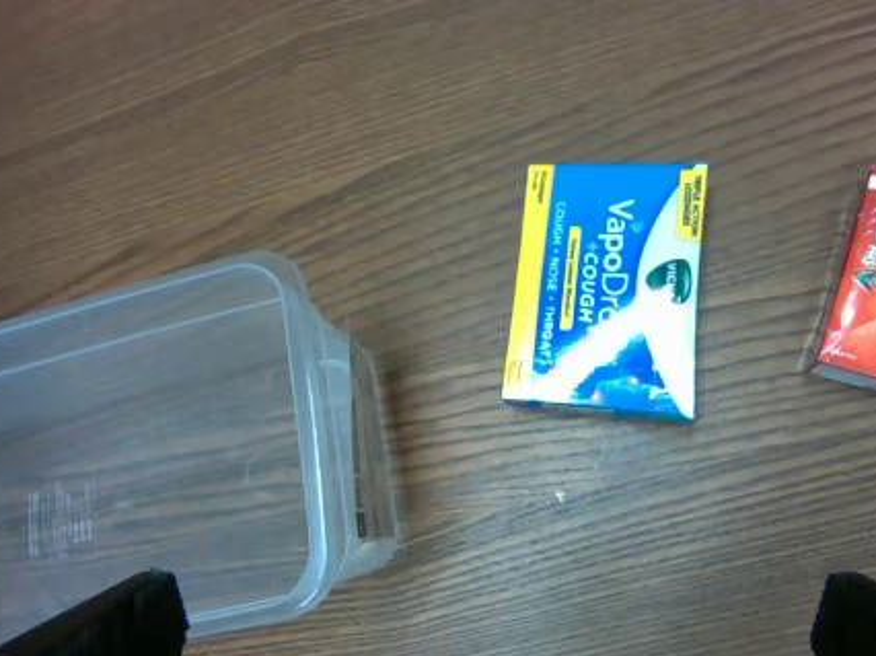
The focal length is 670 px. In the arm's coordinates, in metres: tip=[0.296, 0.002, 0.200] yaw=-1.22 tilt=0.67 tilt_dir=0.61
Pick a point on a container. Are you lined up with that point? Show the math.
Container: pixel (132, 432)
Spot straight below the gripper: (585, 545)
Error right in the image: about -0.242 m
Error up in the image: about 0.054 m
Image right, in the arm's axes = (cos(yaw), sin(yaw)) = (cos(-1.22), sin(-1.22)) = (0.344, -0.939)
Image up, in the arm's axes = (-sin(yaw), cos(yaw)) = (0.939, 0.344)
Move = error right * image right + error up * image up = -0.242 * (0.344, -0.939) + 0.054 * (0.939, 0.344) = (-0.033, 0.246) m
Target = tip + move = (0.296, 0.002) + (-0.033, 0.246) = (0.263, 0.248) m
Distance to move = sqrt((-0.033)^2 + 0.246^2) = 0.248 m
Lined up (within 0.02 m)? 0.248 >= 0.02, so no
